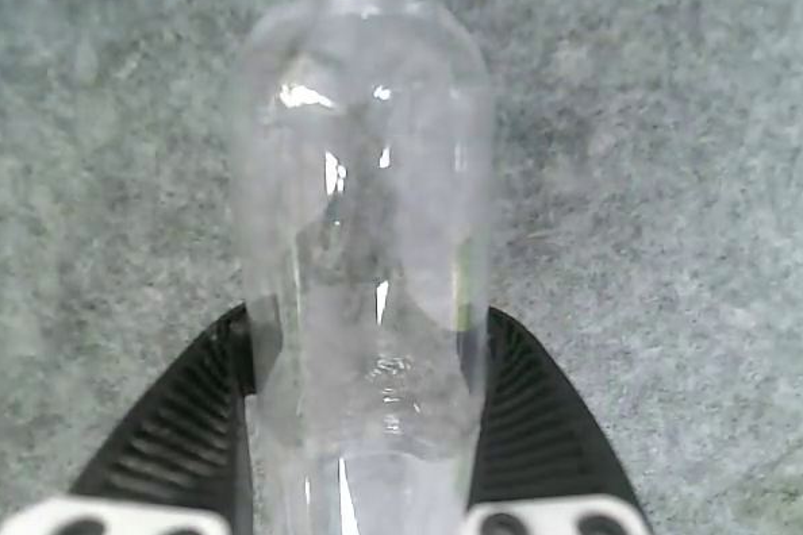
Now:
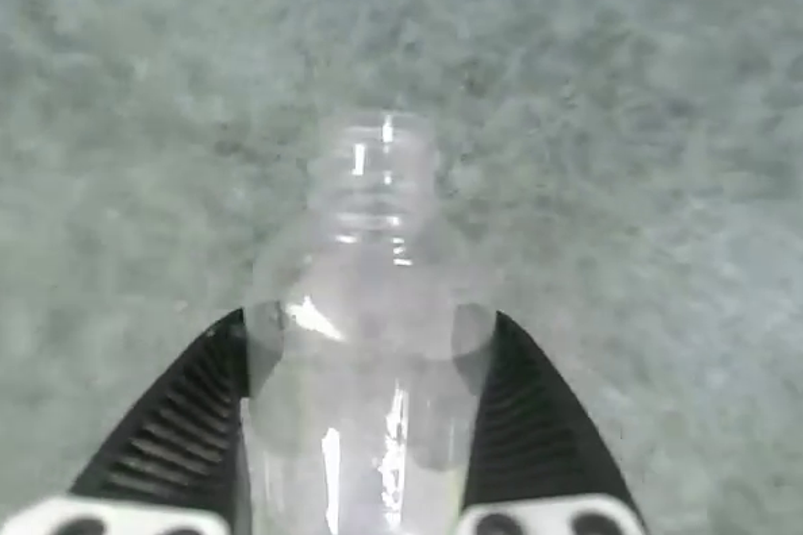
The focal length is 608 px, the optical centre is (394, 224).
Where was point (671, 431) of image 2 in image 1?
[792, 347]
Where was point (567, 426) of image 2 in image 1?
on the gripper
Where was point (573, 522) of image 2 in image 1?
on the gripper
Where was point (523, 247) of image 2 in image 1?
[635, 138]
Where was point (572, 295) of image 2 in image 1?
[688, 192]
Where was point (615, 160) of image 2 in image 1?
[729, 21]
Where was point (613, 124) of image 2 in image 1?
out of view
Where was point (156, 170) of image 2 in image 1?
[204, 77]
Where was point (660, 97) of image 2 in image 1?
out of view
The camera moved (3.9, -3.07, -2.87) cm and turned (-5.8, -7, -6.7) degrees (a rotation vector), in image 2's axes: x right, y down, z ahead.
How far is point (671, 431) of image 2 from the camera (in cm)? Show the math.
Match in image 1: (792, 347)
Lens distortion: small
Corrected for the turn = (792, 347) rotated by (5.8, 7, 6.7) degrees = (883, 345)
Disparity in x = 883 - 671 = 212 px
Pixels from centre = 883 - 394 = 489 px
Depth = (focal length * move right - pixels from centre * move ahead) / disparity = (608 * 3.9 - 489 * (-2.87)) / 212 = (2371.2 - (-1403.43)) / 212 = 3774.63 / 212 = 17.8 cm
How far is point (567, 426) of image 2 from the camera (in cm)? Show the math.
Match in image 1: it moves with the camera, so can't triangulate
Estimated depth ~ 9.4 cm
